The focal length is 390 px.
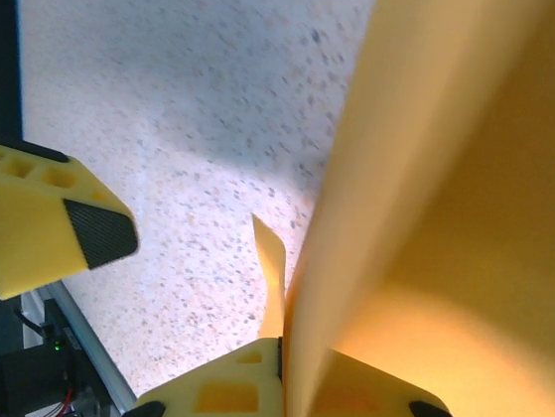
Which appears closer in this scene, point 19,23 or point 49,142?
point 49,142

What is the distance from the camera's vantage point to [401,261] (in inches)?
4.21

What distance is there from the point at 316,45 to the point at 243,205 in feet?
0.241

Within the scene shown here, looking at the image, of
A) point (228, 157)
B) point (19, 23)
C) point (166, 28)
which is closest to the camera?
point (228, 157)

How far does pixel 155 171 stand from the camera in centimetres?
23.9

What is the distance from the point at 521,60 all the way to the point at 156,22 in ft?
0.658

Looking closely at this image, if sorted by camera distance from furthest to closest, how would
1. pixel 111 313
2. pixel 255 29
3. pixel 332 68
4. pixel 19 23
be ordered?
pixel 19 23 > pixel 111 313 > pixel 255 29 > pixel 332 68

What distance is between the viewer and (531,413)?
0.299 feet

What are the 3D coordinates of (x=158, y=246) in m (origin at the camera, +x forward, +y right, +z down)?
(0.245, -0.075, 0.024)

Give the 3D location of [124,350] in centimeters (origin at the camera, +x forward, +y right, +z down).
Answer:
(30.7, -12.2, 11.4)

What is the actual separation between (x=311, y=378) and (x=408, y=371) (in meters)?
0.054

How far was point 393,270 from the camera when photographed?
10.9 centimetres

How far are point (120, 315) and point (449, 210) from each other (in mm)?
281

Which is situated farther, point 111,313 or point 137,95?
point 111,313

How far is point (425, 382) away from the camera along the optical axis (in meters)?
0.108

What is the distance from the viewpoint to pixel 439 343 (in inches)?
4.08

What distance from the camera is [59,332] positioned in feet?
1.419

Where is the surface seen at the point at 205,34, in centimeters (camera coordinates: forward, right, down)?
(18.8, -3.5, -8.4)

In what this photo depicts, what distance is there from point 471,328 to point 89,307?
0.359 metres

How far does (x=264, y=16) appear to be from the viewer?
0.156m

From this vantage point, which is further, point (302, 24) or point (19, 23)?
point (19, 23)

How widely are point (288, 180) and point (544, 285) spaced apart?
0.301ft

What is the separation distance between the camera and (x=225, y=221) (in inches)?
7.37
